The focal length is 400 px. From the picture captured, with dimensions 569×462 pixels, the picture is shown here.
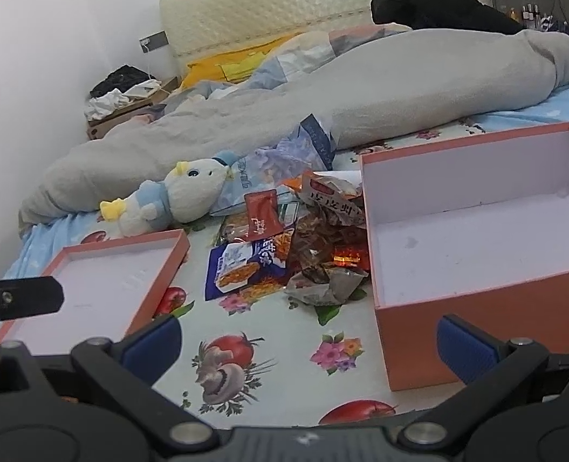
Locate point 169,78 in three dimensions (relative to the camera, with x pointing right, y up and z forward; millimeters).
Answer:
(-700, 907, 2221)

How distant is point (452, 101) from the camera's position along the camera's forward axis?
787 mm

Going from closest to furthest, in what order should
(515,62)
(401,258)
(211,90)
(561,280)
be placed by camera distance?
(561,280) < (401,258) < (515,62) < (211,90)

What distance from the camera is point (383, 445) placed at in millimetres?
54

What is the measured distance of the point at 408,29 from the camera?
106.5cm

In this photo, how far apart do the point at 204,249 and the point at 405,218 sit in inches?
13.19

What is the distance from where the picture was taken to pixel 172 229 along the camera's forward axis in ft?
2.502

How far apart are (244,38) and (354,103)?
1426 mm

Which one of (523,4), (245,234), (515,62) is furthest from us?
(523,4)

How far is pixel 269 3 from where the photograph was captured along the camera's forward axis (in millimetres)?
1880

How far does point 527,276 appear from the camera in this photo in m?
0.421

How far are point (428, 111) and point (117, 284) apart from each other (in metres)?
0.708

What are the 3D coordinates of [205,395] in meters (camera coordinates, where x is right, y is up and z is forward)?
(-0.090, -0.184, 0.417)

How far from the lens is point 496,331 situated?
0.297m

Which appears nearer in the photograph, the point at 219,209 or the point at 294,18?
the point at 219,209

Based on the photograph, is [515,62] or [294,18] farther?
[294,18]

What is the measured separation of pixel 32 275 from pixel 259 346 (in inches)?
24.49

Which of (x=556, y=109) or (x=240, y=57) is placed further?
(x=240, y=57)

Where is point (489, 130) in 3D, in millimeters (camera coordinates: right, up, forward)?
(425, 209, 739)

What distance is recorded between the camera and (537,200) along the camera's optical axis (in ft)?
1.724

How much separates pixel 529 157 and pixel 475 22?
2.876 ft

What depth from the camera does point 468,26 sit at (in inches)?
43.32

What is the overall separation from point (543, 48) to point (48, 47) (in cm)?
210.7
